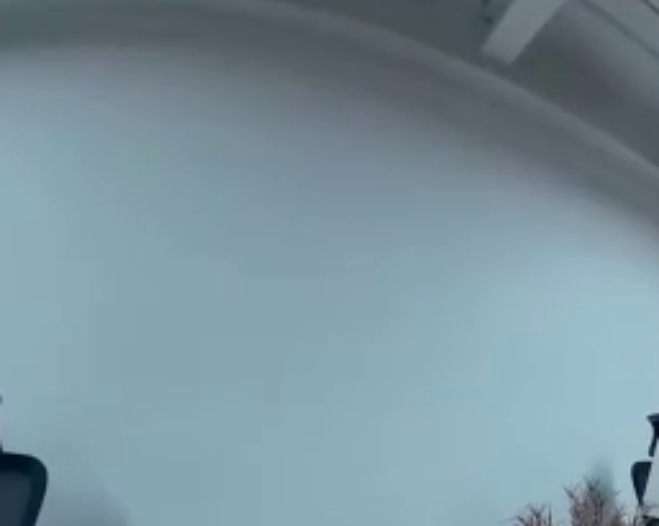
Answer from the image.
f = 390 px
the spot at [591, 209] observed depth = 1.55 meters
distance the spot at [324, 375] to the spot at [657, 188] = 2.06 meters
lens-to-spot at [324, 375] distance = 1.13 meters
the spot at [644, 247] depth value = 1.54 meters
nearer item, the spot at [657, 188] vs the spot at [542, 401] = the spot at [542, 401]
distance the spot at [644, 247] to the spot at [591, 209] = 0.39 meters
